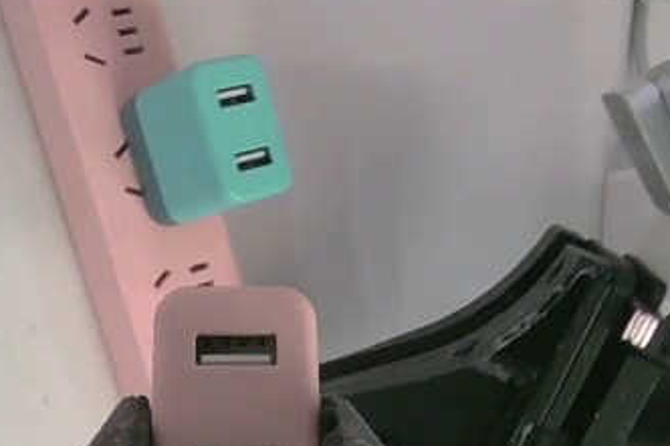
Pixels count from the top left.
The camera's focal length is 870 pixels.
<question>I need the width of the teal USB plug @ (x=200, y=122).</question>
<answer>0.047 metres</answer>
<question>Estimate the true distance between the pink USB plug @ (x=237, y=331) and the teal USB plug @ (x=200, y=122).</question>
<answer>0.133 metres</answer>
